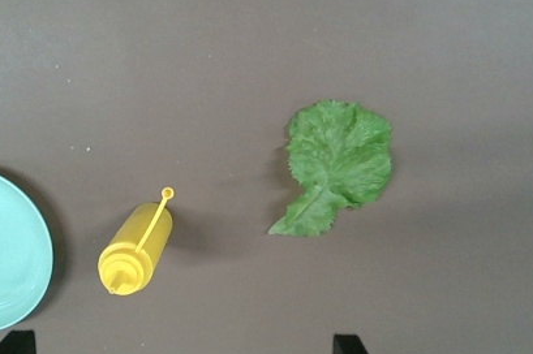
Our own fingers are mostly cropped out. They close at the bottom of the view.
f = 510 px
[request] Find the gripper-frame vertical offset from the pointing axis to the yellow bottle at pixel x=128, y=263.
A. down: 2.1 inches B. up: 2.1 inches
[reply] A.
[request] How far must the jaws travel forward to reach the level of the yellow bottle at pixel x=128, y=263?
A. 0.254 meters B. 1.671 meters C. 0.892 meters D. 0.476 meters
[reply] A.
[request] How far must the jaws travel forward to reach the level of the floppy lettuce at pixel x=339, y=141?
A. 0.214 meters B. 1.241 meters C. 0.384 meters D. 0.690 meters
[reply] C.
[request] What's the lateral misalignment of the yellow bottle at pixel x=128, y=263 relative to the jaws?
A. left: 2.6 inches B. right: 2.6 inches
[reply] A.
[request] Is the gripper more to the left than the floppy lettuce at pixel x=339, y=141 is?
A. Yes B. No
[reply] A.
